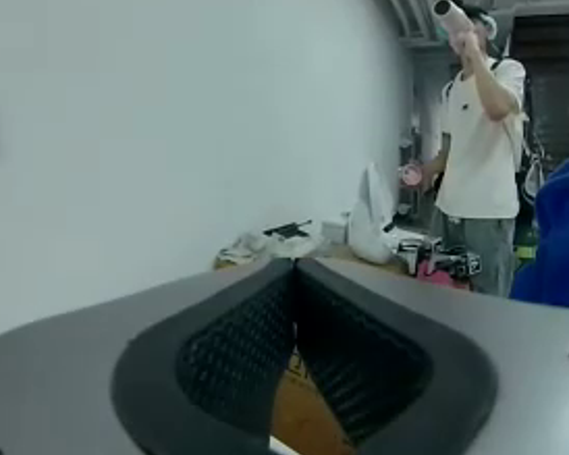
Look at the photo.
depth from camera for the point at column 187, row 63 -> Its depth is about 80.2 centimetres.
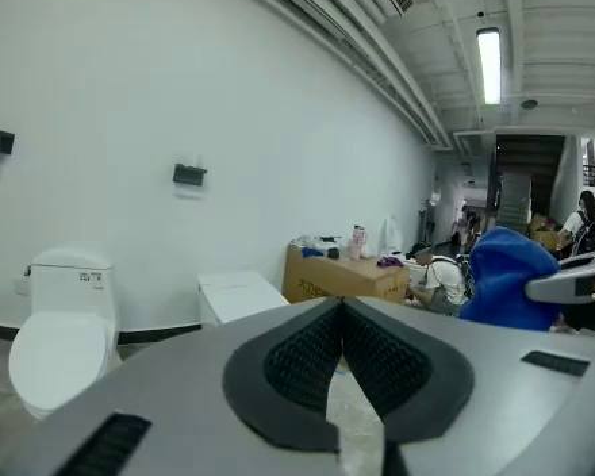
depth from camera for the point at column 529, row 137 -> Its depth is about 168.3 centimetres.
